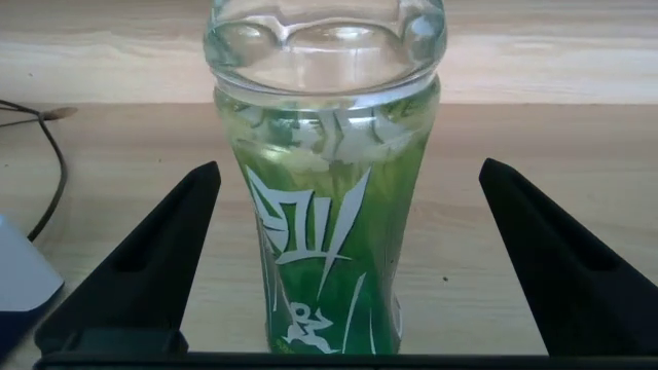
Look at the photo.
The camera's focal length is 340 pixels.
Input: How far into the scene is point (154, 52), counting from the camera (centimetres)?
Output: 43.3
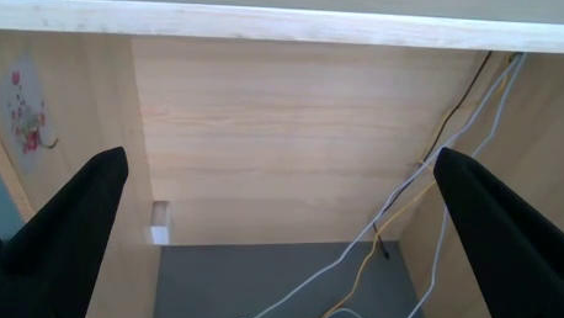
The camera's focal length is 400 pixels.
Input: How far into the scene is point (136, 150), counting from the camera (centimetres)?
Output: 75.1
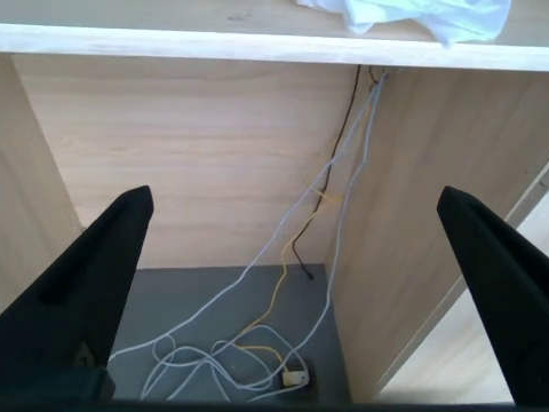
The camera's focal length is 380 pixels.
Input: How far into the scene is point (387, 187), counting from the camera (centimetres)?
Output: 76.4
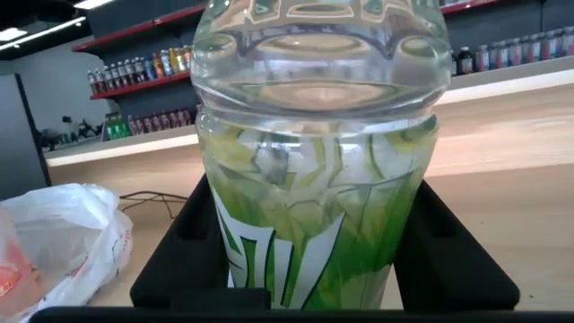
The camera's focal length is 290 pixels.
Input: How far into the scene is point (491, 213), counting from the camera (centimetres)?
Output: 38.4
